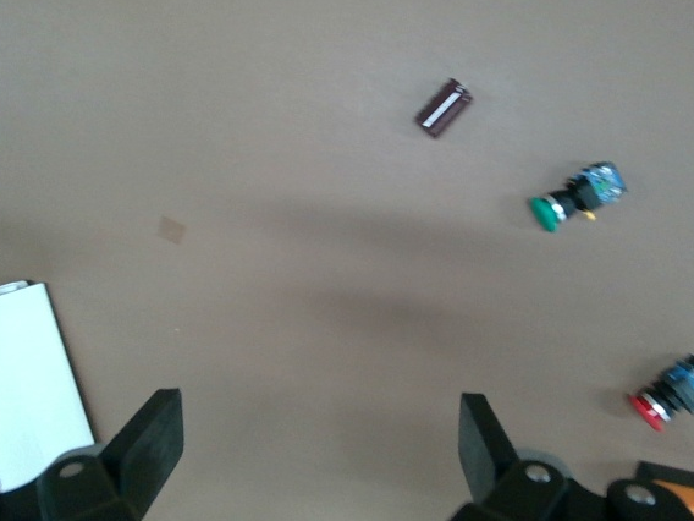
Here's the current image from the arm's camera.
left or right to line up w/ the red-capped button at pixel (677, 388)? right
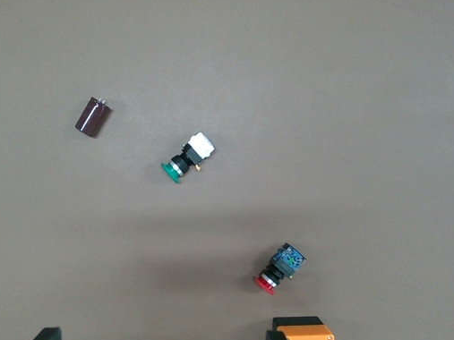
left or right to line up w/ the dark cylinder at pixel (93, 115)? left
